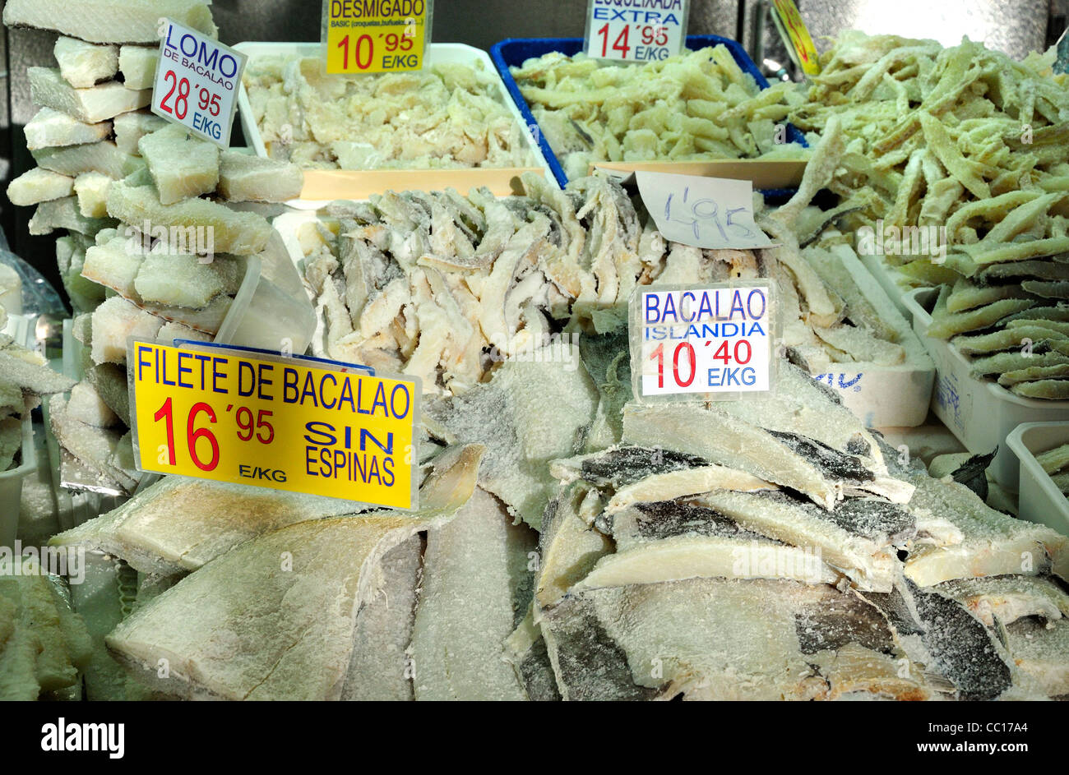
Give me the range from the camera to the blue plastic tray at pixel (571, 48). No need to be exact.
The distance from the camera to the blue plastic tray at pixel (571, 48) is 2.0 metres.

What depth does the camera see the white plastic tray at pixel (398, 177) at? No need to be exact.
Seen from the camera, the white plastic tray at pixel (398, 177) lies at a depth of 1.5 metres.

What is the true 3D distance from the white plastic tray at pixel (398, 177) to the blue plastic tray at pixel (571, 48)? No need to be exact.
The real-world distance between the white plastic tray at pixel (398, 177) and the blue plastic tray at pixel (571, 48) is approximately 0.5 metres.

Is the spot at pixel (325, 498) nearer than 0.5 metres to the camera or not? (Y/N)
N

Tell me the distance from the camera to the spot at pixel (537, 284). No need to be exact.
The camera is separated from the spot at pixel (537, 284) by 1.4 metres.

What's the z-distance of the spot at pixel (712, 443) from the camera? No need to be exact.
The z-distance from the camera to the spot at pixel (712, 443) is 1.1 metres.

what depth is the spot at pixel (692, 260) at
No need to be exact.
The spot at pixel (692, 260) is at a depth of 1.3 metres.

